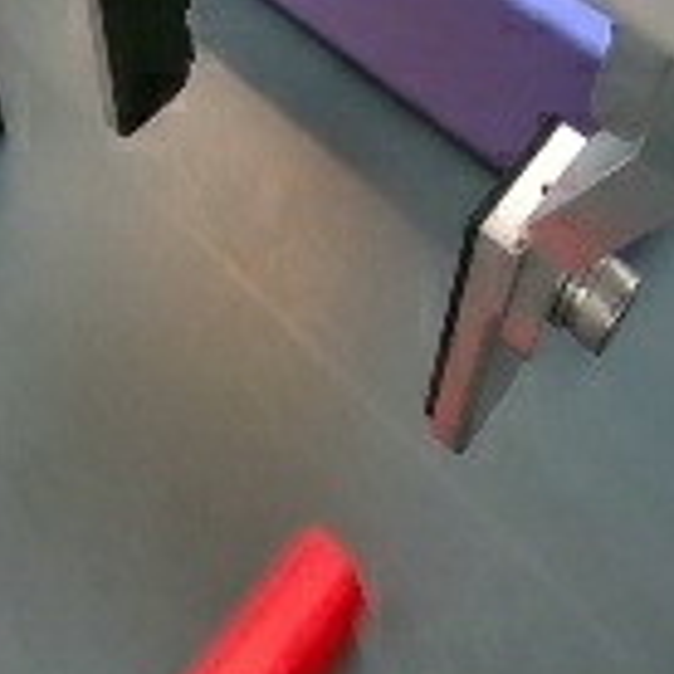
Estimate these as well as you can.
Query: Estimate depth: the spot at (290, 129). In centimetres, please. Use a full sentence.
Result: The camera sees the spot at (290, 129) at a depth of 30.3 cm.
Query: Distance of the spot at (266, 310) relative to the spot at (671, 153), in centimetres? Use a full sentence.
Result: The spot at (266, 310) lies at a distance from the spot at (671, 153) of about 17.6 cm.
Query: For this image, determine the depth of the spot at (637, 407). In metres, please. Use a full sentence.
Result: In camera coordinates, the spot at (637, 407) has a depth of 0.250 m.
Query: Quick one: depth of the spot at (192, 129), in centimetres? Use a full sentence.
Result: The distance from the camera to the spot at (192, 129) is 30.0 cm.
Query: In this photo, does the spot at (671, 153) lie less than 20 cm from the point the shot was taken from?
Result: yep
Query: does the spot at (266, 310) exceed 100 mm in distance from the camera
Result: yep
